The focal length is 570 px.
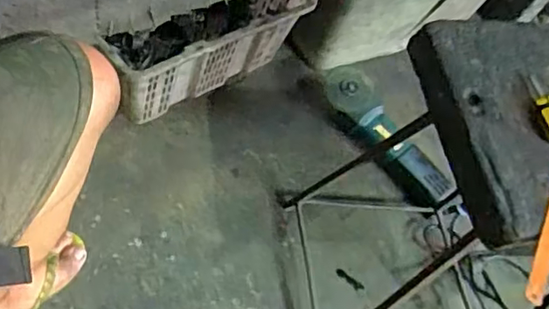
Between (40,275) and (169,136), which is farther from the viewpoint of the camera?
(169,136)

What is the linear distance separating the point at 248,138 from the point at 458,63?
0.523 metres

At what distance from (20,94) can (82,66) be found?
6.5cm

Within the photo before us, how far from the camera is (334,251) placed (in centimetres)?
103.7

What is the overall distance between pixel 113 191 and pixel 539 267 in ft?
2.149

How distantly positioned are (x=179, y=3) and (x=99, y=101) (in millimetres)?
184

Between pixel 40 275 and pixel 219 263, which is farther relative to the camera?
pixel 219 263

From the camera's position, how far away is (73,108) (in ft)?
1.584

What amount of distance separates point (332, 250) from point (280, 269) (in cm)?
9.8

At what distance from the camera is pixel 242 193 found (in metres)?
1.047

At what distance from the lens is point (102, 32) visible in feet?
1.932

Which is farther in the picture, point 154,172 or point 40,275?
point 154,172

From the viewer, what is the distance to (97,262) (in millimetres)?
910

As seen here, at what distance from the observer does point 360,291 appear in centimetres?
101.1

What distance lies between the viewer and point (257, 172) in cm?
107.2

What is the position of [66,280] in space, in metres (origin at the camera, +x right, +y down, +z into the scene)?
(-0.320, 0.195, 0.863)

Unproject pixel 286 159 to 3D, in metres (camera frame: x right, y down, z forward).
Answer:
(0.014, 0.007, 1.092)

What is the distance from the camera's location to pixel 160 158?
102.8 cm

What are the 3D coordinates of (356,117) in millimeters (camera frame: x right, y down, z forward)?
(139, -71, 1103)

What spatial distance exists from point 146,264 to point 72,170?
447mm

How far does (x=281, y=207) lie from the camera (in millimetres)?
1051
